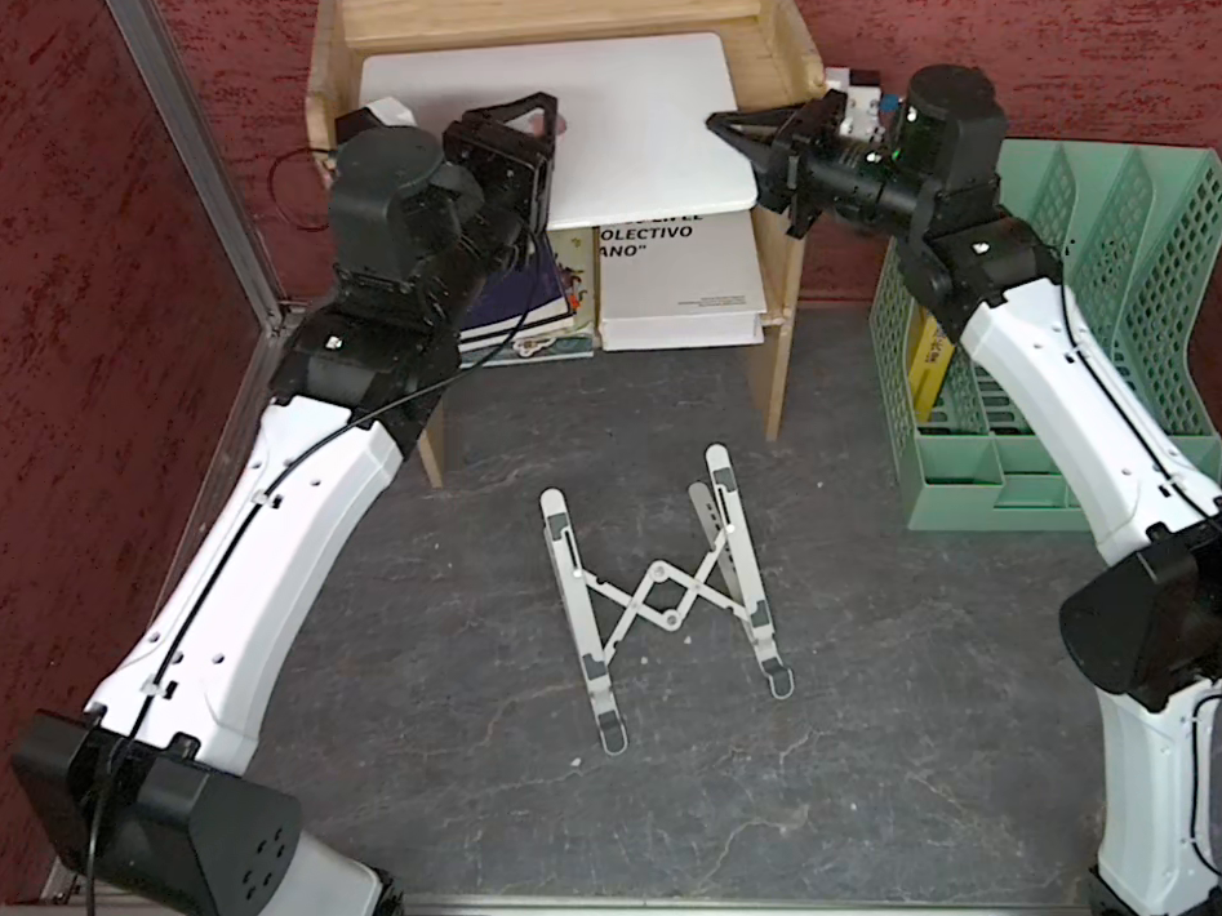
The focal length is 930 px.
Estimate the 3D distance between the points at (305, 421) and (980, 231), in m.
0.44
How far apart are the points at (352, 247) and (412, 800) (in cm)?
56.3
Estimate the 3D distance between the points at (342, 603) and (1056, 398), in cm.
73.1
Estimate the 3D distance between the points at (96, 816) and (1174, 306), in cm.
109.9
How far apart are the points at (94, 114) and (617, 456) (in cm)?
62.7
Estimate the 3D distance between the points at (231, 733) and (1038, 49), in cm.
95.7
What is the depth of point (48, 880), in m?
0.84
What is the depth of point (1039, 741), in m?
0.88
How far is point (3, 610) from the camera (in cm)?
77.8
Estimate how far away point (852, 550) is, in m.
1.01
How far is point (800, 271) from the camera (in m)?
0.89
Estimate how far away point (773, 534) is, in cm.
101.8
